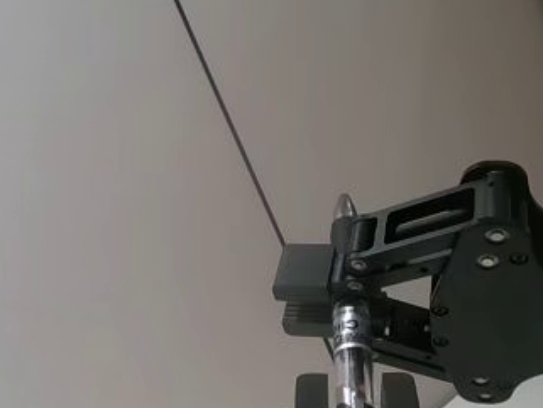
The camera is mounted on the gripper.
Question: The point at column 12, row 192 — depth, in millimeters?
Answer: 425 mm

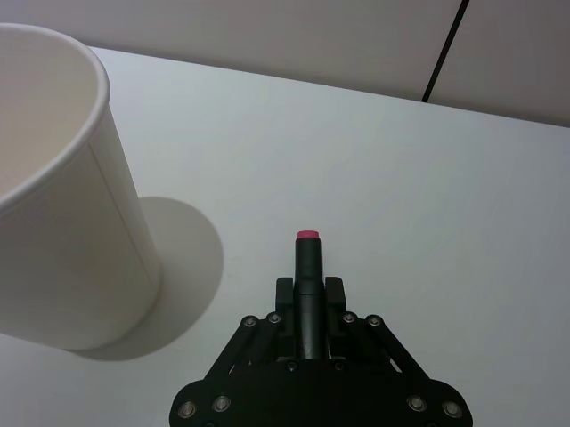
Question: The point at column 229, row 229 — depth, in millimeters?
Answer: 209 mm

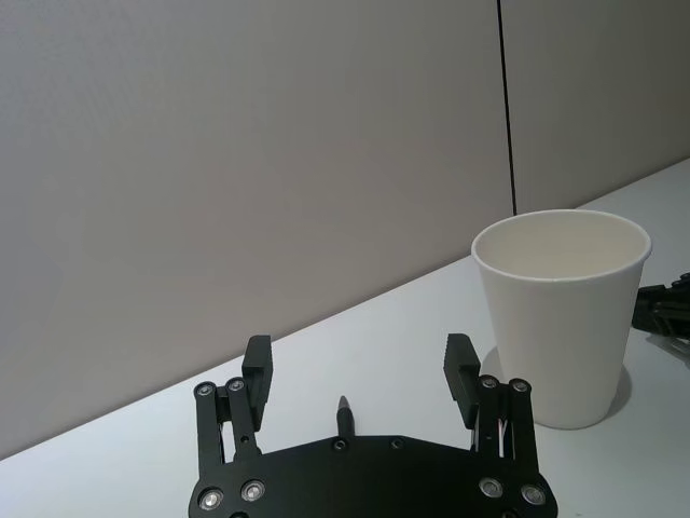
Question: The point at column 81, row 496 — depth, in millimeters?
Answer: 299 mm

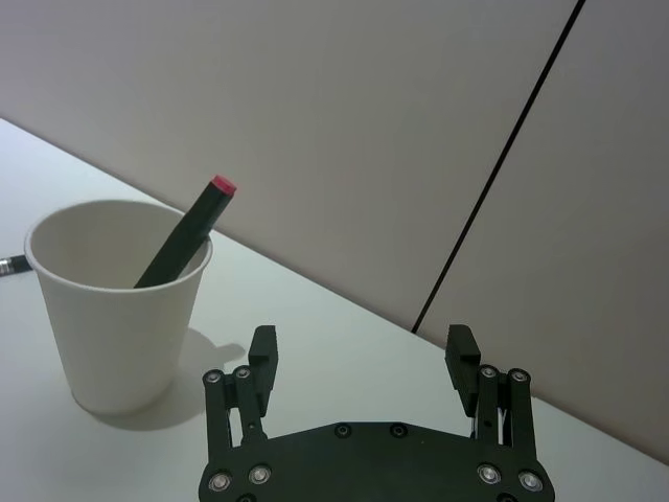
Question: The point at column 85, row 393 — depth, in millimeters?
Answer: 244 mm

